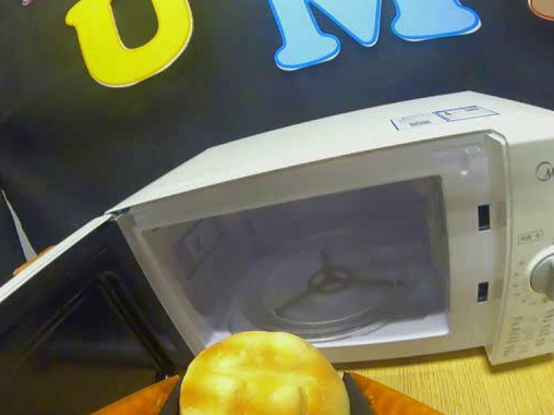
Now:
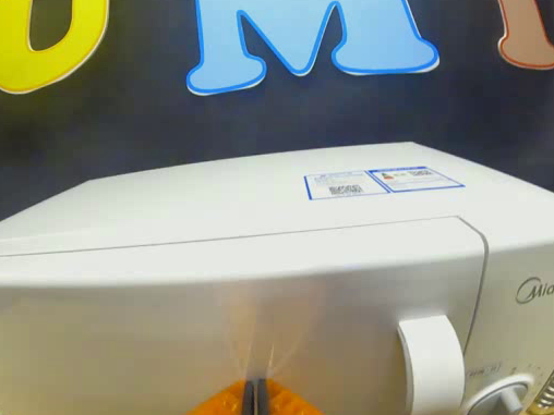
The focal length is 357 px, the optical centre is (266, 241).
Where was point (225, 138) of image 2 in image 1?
[318, 105]
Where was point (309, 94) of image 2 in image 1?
[380, 60]
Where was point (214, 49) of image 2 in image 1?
[292, 32]
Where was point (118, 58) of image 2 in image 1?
[206, 47]
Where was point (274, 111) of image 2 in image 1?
[355, 78]
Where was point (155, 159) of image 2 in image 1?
[260, 129]
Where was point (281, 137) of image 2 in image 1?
[365, 100]
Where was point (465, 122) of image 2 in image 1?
[515, 73]
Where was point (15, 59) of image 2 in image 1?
[111, 58]
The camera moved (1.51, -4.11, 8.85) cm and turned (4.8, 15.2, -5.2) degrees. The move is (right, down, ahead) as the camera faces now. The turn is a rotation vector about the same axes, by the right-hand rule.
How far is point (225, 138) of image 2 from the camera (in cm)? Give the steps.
Same point in image 1: (318, 105)
Lens distortion: too large to triangulate
Estimated depth ≈ 47.0 cm
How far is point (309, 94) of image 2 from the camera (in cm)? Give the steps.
Same point in image 1: (380, 60)
Lens distortion: too large to triangulate
Estimated depth ≈ 43.2 cm
